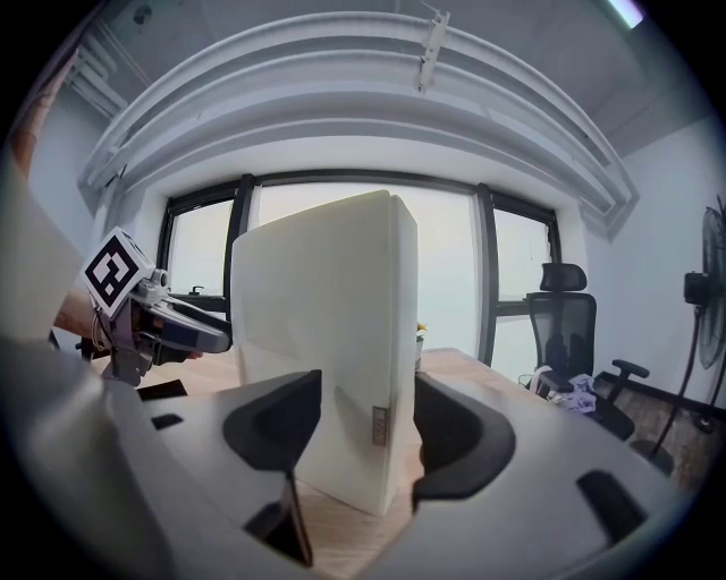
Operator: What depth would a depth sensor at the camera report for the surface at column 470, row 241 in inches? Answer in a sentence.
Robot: The range from the camera to the surface at column 470, row 241 is 43.6 inches.
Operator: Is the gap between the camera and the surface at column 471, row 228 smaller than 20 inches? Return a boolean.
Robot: false
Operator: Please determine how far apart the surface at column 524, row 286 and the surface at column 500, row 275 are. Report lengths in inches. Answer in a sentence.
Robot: Taking depth into account, the surface at column 524, row 286 and the surface at column 500, row 275 are 11.8 inches apart.
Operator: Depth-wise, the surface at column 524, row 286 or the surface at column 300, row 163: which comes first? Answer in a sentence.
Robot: Weighing the surface at column 524, row 286 against the surface at column 300, row 163 for camera distance, the nearer is the surface at column 300, row 163.
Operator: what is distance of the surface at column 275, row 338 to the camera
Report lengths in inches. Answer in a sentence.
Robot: The surface at column 275, row 338 sits 4.7 inches from the camera.
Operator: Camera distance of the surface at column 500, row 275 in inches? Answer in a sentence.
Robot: In this image, the depth of the surface at column 500, row 275 is roughly 42.4 inches.
